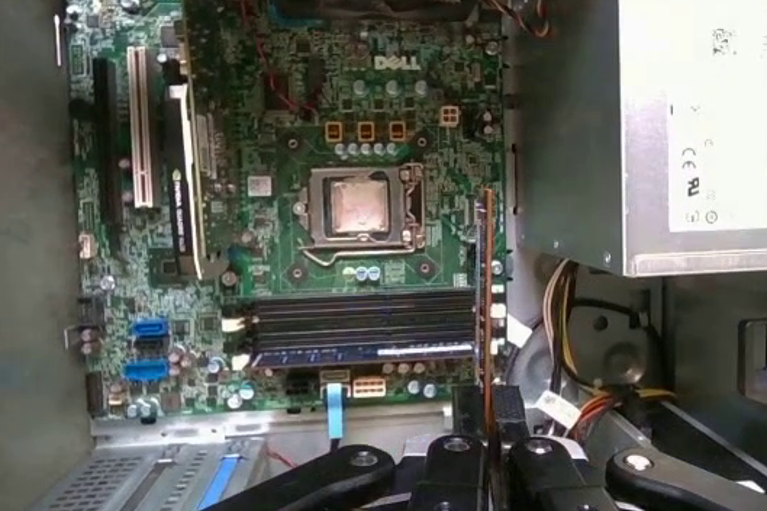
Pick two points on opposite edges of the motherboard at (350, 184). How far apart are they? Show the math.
Real span ≈ 24.4 cm
Edge pixels: (76, 187), (502, 183)
Span in the image = √((502 − 76)² + (187 − 183)²) = 426 px
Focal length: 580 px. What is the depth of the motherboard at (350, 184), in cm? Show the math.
Depth = focal length × real span ÷ span in the image = 580 × 24.4 ÷ 426 = 33.2 cm
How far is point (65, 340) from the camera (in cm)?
30.7
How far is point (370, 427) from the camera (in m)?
0.365
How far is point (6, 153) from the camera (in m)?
0.265
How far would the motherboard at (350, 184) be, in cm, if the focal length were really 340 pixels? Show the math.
Depth = focal length × real span ÷ span in the image = 340 × 24.4 ÷ 426 = 19.5 cm
